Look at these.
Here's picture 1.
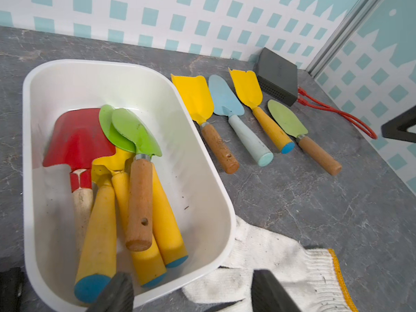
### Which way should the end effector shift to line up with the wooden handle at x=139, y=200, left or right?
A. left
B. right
A

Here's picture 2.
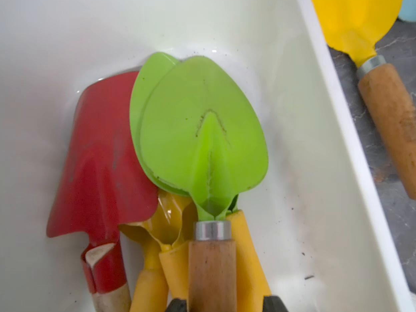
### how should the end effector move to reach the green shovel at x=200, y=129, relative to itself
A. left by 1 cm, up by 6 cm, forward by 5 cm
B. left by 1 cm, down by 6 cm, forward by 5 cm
A

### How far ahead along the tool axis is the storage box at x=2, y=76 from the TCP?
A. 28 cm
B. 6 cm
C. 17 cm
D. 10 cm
B

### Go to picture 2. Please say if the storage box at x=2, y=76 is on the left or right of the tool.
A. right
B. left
B

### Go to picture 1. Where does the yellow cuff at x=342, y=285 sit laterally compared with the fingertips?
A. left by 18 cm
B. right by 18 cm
B

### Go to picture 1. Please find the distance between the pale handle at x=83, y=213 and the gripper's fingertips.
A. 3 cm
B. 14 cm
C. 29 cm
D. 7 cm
B

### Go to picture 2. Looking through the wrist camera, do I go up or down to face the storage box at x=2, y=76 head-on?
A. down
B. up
B

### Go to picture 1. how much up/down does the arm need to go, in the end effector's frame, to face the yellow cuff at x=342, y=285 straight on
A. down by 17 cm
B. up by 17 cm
A

